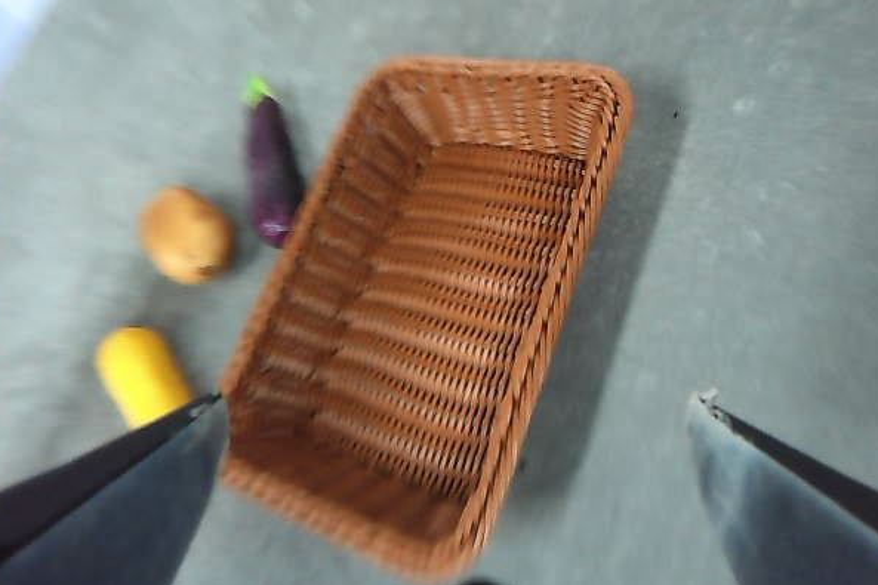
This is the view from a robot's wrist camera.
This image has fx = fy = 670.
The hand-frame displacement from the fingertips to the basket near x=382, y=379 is 5.6 cm to the left, 13.6 cm down and 25.3 cm forward.
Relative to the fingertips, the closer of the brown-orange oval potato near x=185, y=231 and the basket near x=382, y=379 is the basket.
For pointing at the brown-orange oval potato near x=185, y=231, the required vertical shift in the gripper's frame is down.
